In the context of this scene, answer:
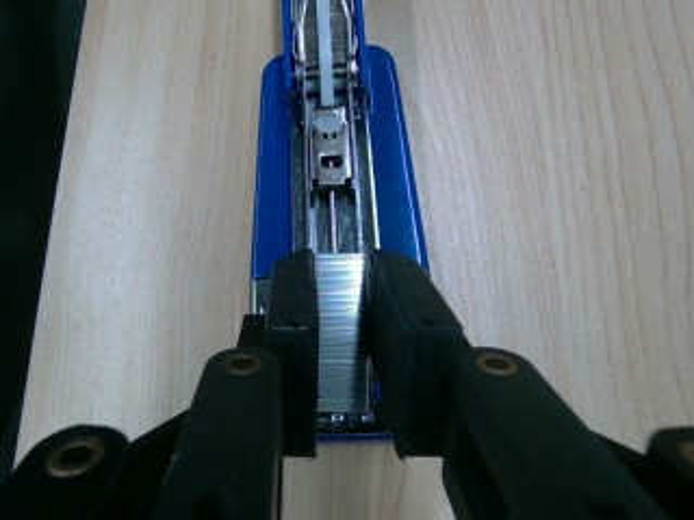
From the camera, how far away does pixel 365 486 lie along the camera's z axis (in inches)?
5.62

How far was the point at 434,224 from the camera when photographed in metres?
0.163

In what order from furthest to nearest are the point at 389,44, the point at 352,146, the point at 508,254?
1. the point at 389,44
2. the point at 508,254
3. the point at 352,146

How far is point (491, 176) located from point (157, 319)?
0.125m

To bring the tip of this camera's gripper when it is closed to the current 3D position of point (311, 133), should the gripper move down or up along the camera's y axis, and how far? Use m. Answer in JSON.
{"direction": "up", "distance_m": 0.044}

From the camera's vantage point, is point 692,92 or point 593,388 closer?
point 593,388

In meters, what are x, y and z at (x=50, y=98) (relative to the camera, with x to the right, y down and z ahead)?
(-0.163, -0.089, 0.243)

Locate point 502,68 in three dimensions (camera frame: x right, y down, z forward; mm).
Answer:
(56, -70, 178)

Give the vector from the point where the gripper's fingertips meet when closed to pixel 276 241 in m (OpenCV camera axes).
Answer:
(-0.021, -0.012, 0.038)

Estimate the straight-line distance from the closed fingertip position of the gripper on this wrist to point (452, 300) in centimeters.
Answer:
5.7

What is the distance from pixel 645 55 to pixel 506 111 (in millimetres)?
54

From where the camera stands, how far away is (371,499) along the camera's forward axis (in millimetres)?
142

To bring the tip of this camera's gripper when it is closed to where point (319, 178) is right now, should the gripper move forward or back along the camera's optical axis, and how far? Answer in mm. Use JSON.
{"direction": "forward", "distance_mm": 22}

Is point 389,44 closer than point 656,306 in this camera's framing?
No

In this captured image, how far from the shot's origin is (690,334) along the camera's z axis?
0.153 meters

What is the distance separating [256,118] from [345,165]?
2.28 inches

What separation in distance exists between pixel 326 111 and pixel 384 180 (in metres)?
0.030

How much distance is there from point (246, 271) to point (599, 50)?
5.91 inches

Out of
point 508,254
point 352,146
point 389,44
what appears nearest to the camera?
point 352,146

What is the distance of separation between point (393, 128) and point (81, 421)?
0.468 feet

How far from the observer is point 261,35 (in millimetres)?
184

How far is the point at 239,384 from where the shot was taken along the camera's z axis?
6.5 centimetres

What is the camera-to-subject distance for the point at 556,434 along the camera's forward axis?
2.28 inches

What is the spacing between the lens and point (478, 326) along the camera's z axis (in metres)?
0.154

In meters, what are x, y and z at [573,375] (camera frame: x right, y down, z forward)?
(0.069, 0.035, 0.150)

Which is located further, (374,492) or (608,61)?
(608,61)

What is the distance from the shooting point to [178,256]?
162mm
